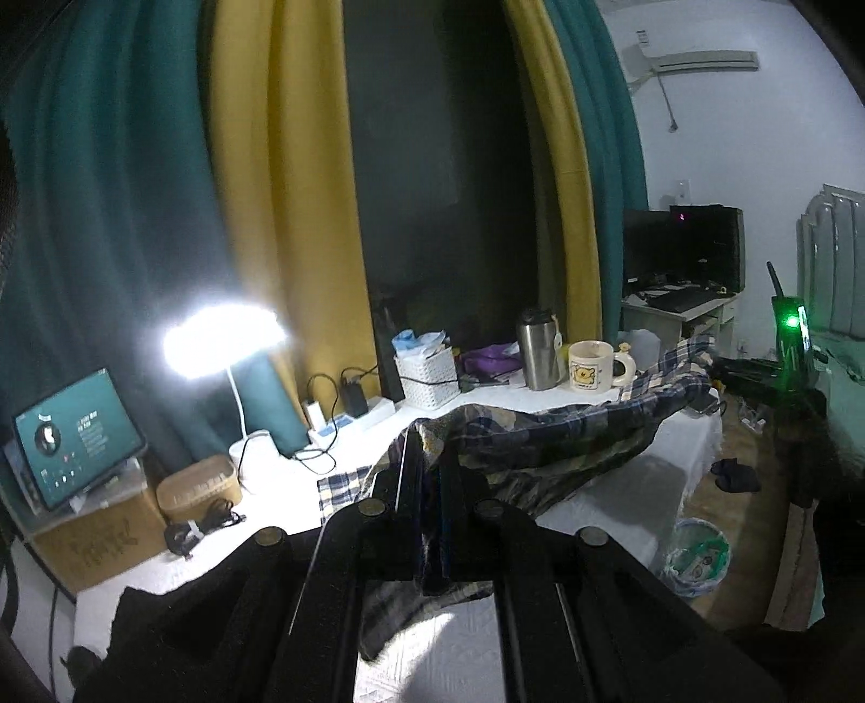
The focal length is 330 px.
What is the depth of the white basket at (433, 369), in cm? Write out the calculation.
Physical size ≈ 11.7 cm
Edge pixels: (402, 385), (456, 375)
Size in the image = √((456 - 402)² + (385 - 375)²) = 55 px
Depth = focal length × physical size / size in the image = 330 × 11.7 / 55 = 70.2 cm
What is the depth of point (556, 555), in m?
0.063
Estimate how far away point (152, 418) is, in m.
0.421
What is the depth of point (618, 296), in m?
0.993
